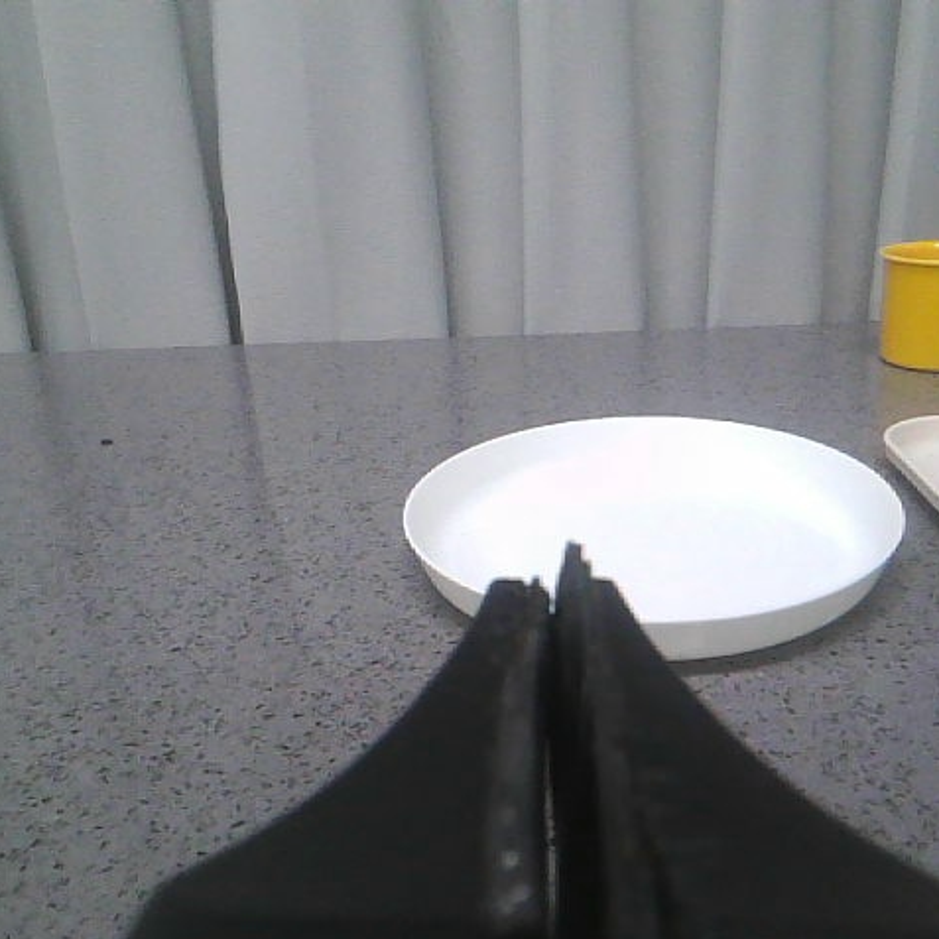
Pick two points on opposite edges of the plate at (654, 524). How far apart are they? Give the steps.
Actual span ≈ 17.2 cm
Edge pixels: (406, 539), (902, 539)
Apparent span = 902 - 406 = 496 px
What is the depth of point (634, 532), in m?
0.39
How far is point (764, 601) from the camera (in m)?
0.33
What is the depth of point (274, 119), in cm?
66.3
